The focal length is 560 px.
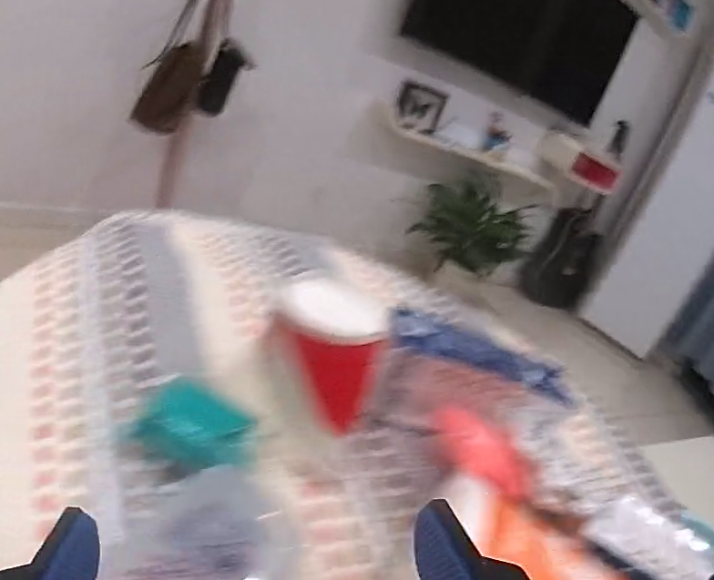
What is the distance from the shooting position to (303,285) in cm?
26.4

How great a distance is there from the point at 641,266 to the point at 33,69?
2.736m

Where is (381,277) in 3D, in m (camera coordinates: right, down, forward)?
(0.020, -0.011, 0.463)

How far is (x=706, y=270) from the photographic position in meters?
2.503

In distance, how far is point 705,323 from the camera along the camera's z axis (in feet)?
8.842

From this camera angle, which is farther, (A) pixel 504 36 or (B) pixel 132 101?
(A) pixel 504 36

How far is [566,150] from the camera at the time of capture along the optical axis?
91.53 inches

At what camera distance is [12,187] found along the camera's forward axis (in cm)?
155.0

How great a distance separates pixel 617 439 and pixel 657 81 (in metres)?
2.721

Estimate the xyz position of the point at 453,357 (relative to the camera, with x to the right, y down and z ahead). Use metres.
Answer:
(0.053, 0.036, 0.305)

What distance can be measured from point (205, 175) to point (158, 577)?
182.0 centimetres

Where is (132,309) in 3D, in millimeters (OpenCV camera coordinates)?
(-130, 9, 310)

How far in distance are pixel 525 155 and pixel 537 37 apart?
1.842 ft

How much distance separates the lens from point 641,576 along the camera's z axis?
26.4 cm

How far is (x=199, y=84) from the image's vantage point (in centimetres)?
136.6

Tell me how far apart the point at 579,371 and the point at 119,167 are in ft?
6.637

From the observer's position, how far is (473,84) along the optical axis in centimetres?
206.2

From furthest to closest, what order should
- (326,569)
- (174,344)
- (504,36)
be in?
1. (504,36)
2. (174,344)
3. (326,569)

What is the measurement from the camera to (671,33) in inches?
90.28

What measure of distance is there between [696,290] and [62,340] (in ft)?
10.526

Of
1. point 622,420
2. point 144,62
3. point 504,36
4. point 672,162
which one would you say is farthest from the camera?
point 672,162

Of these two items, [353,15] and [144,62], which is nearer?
[144,62]

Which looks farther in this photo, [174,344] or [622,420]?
[622,420]
